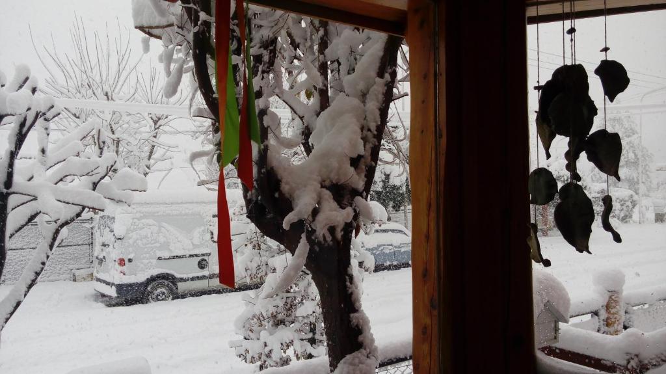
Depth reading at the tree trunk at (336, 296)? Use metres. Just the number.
3.32
